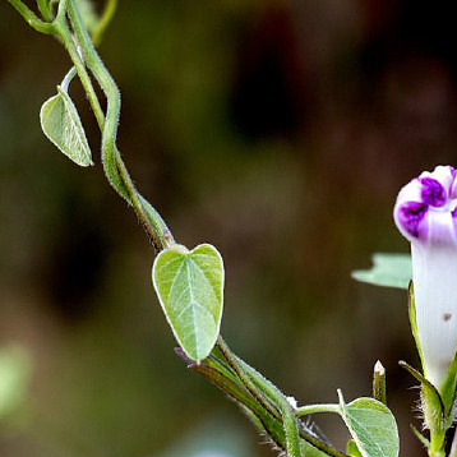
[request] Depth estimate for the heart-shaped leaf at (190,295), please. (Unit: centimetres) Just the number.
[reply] 15.0
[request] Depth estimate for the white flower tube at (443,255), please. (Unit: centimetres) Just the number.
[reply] 16.8
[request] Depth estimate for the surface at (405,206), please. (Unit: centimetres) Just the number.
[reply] 16.5
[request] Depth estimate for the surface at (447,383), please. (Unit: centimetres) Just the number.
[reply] 17.4
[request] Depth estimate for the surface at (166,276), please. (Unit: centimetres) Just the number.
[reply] 15.1
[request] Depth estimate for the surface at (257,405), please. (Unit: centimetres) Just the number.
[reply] 16.3
